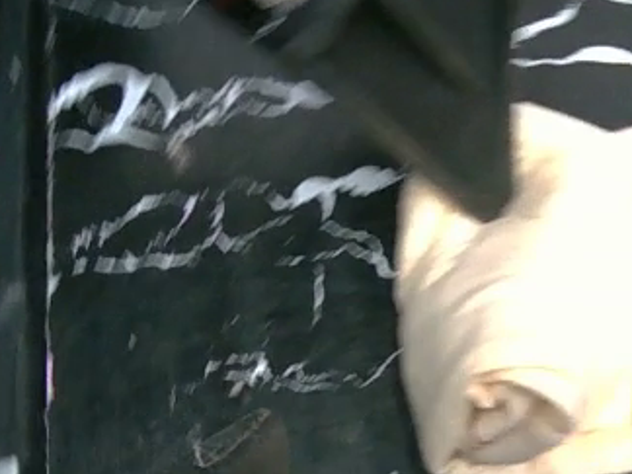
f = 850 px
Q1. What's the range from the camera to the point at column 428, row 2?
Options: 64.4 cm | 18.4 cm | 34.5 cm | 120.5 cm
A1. 18.4 cm

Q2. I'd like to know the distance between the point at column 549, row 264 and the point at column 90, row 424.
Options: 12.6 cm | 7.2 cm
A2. 12.6 cm

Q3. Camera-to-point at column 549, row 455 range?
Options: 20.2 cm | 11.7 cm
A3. 20.2 cm

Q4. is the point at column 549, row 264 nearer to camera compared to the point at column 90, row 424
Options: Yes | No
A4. Yes

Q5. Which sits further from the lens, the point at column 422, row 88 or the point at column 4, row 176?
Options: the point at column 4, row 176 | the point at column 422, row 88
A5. the point at column 4, row 176

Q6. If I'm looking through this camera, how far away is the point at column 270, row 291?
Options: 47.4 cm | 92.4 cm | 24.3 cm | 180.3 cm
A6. 24.3 cm

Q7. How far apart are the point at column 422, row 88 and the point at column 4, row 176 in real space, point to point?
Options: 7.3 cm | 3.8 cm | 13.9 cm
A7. 13.9 cm

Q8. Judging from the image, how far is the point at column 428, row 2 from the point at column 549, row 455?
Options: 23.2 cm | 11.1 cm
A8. 11.1 cm

